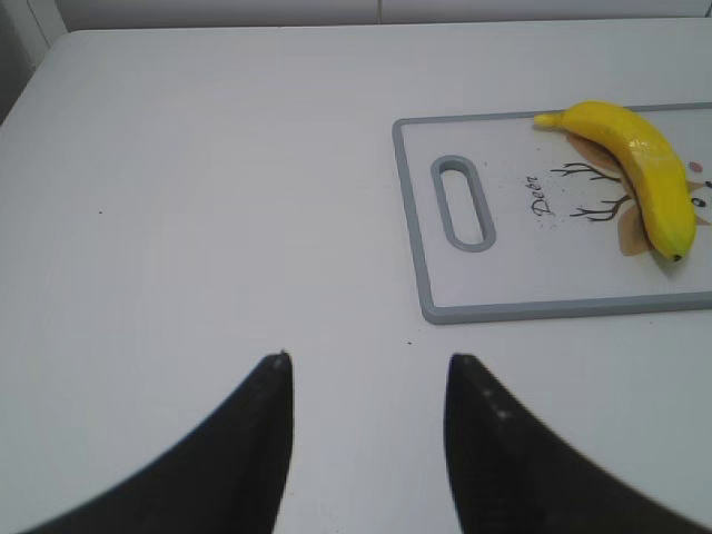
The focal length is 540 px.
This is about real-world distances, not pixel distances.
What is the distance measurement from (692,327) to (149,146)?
1.563 feet

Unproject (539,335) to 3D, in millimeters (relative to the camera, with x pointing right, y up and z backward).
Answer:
(126, -59, -385)

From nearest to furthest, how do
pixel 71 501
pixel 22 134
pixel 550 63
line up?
pixel 71 501 < pixel 22 134 < pixel 550 63

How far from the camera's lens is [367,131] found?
20.77 inches

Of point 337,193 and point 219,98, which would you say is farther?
point 219,98

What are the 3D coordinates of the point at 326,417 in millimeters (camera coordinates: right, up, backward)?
(-21, -106, -348)

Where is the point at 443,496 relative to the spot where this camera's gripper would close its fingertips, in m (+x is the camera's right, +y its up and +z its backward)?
(0.046, -0.110, -0.197)

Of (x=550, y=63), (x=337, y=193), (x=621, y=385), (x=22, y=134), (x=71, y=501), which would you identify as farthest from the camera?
(x=550, y=63)

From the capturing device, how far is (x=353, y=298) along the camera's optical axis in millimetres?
405

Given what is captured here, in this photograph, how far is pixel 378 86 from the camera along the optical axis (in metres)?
0.575

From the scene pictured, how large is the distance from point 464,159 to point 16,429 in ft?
1.291

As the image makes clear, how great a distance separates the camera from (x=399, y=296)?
40.6 centimetres

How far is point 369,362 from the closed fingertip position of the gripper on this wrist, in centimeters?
25.6

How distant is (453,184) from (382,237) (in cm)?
8.6

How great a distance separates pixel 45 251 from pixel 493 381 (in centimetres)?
43.3

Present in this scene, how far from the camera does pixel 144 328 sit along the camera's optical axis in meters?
0.391

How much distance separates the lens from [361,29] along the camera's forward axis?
0.649 m

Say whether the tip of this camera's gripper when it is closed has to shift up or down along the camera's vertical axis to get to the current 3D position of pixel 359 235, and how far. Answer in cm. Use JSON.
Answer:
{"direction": "up", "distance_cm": 4.5}

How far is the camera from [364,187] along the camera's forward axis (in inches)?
18.85

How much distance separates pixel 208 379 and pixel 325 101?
31.5cm

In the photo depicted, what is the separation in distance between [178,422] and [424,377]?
16.0cm

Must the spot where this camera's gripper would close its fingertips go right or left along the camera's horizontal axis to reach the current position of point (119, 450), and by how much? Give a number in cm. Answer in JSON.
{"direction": "left", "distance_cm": 14.8}

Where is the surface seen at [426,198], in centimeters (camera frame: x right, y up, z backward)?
(5.7, 4.4, -46.4)

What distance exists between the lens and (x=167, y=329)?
39.0cm

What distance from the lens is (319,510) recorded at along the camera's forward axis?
1.029ft

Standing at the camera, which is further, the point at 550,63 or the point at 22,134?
the point at 550,63

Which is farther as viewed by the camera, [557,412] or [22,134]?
[22,134]
